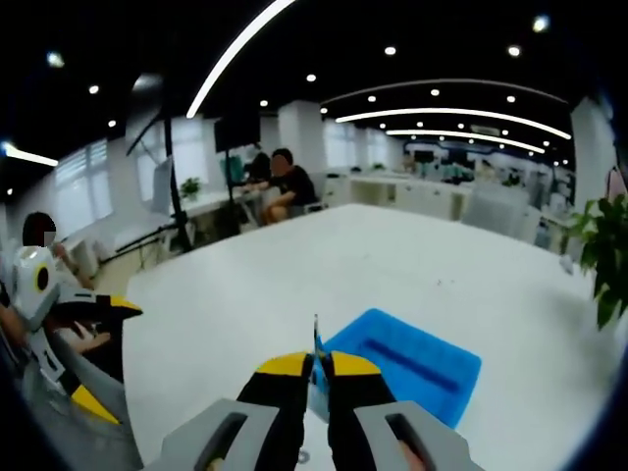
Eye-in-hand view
| farther item, point 215,162 vs point 430,165 | Point 430,165. |
| point 322,311 observed depth | 1ft. |
| point 270,368-point 476,164 closer to camera | Point 270,368. |
| front-most of point 356,122, point 346,179 | Point 346,179. |
| point 476,164 to point 346,179 dist | 10ft. |
